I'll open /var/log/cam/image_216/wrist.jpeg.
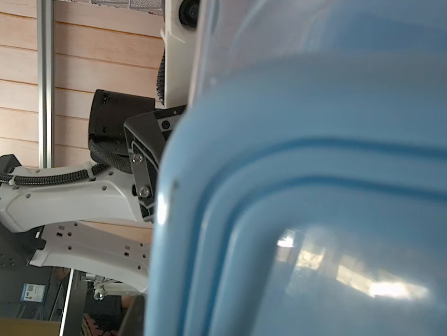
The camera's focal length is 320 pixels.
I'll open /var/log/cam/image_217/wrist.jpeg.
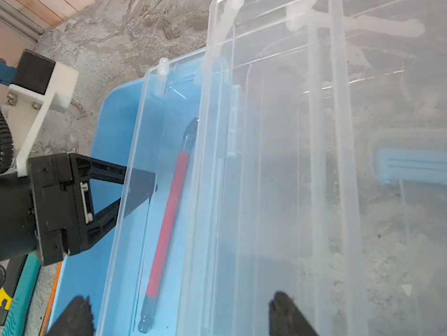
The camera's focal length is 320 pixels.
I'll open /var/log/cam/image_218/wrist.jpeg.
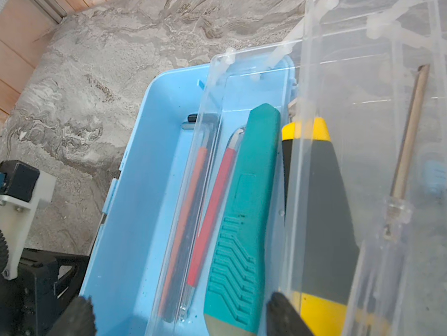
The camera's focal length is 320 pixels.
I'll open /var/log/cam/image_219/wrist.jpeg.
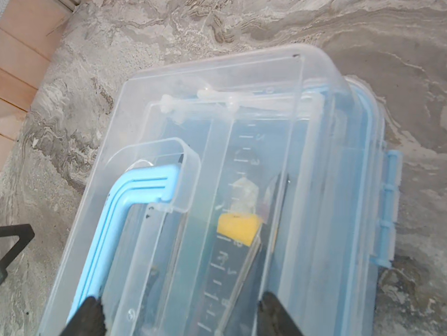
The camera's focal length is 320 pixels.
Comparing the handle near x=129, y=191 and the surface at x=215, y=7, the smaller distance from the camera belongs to the handle near x=129, y=191.
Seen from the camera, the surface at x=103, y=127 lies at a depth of 0.432m.
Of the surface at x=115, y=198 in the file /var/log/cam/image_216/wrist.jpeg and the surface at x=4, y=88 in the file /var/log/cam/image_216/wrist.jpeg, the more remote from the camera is the surface at x=4, y=88 in the file /var/log/cam/image_216/wrist.jpeg.
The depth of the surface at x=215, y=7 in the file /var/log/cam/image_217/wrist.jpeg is 0.174m.
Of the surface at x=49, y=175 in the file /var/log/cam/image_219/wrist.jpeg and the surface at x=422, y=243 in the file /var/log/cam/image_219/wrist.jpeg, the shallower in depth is the surface at x=422, y=243 in the file /var/log/cam/image_219/wrist.jpeg.
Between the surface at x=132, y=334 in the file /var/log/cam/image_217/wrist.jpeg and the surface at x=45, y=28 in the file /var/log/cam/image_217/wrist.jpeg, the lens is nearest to the surface at x=132, y=334 in the file /var/log/cam/image_217/wrist.jpeg.
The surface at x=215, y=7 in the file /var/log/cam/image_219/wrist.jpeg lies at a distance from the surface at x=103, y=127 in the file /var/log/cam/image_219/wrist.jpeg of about 0.217m.
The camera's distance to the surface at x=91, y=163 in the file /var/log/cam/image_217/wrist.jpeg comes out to 0.227m.
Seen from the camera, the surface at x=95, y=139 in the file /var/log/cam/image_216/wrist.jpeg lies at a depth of 0.277m.
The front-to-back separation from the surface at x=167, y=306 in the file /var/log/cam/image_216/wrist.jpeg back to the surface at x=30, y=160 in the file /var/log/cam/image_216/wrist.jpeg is 0.664m.
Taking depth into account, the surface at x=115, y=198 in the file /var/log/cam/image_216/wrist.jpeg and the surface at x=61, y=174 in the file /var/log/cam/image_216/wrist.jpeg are 0.079m apart.
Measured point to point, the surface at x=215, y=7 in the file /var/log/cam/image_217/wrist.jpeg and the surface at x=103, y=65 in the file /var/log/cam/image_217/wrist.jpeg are 0.368m apart.
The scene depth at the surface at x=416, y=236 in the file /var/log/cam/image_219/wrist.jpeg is 0.214m.
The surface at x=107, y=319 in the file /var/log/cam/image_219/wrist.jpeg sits 0.174m from the camera.
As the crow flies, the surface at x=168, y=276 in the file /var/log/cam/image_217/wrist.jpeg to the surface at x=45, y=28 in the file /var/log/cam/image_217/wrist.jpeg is 0.721m.
